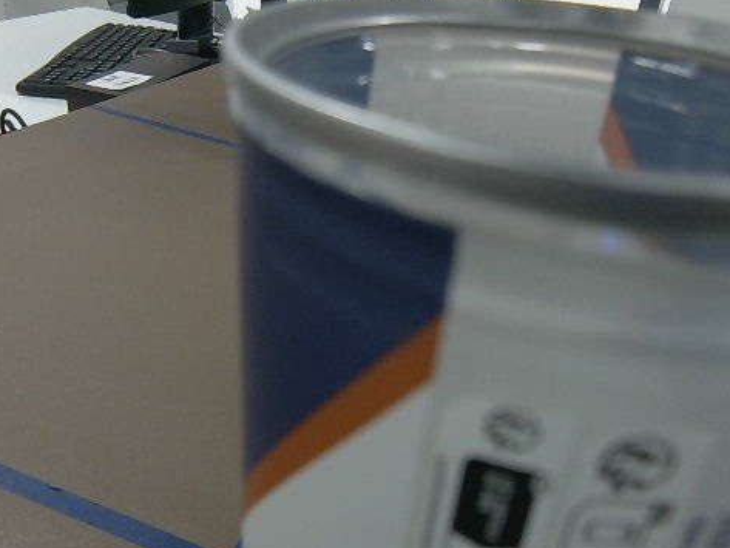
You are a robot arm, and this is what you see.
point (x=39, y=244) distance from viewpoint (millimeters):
461
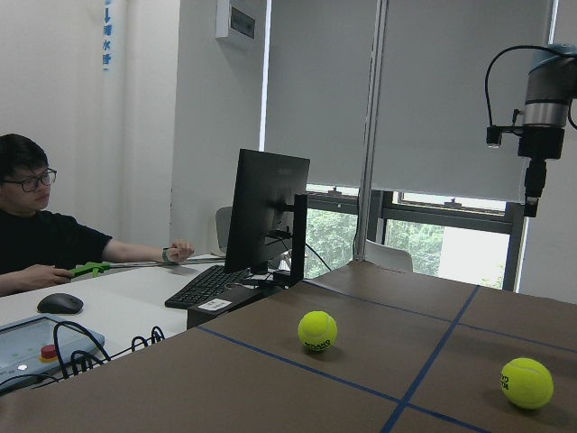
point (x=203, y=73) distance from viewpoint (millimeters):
2360
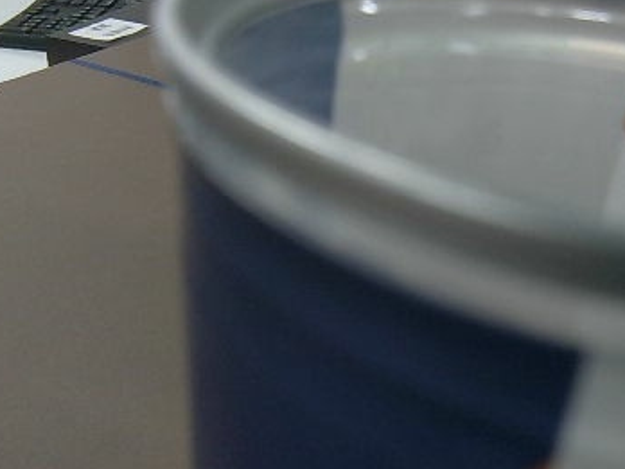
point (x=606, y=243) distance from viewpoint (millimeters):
95
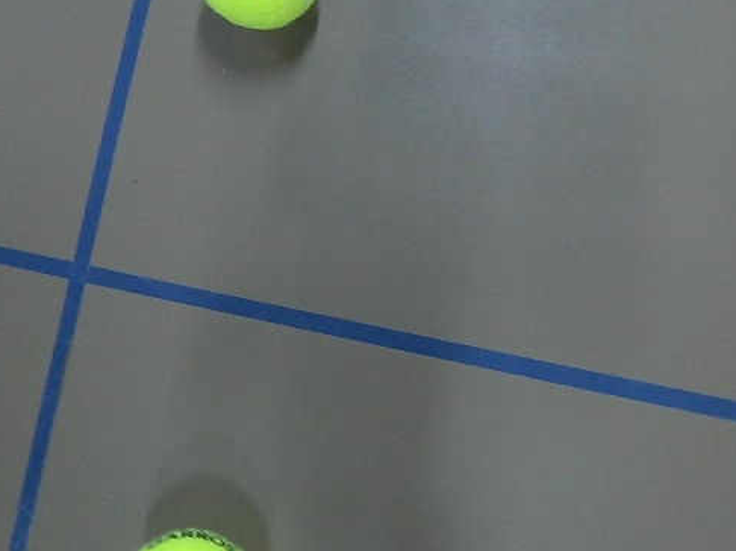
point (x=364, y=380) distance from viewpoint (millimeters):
381
